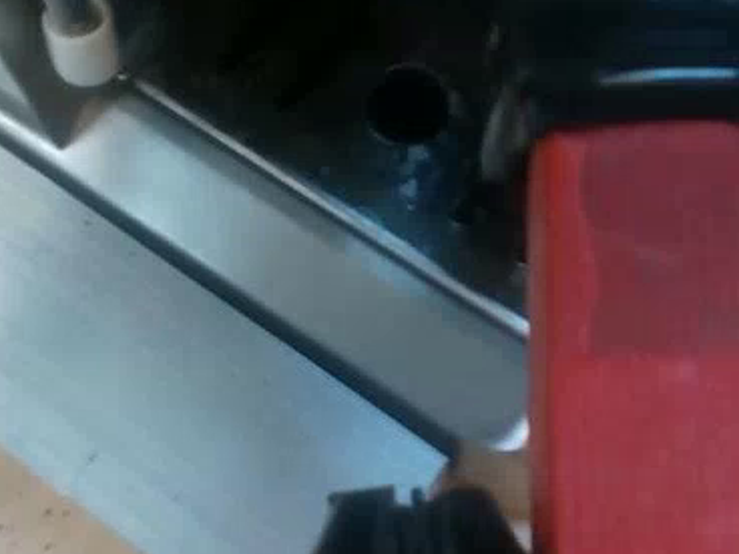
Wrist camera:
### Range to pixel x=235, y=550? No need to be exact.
24 cm

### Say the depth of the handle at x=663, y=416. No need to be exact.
10 cm

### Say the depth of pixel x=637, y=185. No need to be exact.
10 cm

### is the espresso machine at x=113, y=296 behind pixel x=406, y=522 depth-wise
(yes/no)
Yes

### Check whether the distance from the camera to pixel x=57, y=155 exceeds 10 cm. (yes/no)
Yes

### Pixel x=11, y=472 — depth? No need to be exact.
29 cm

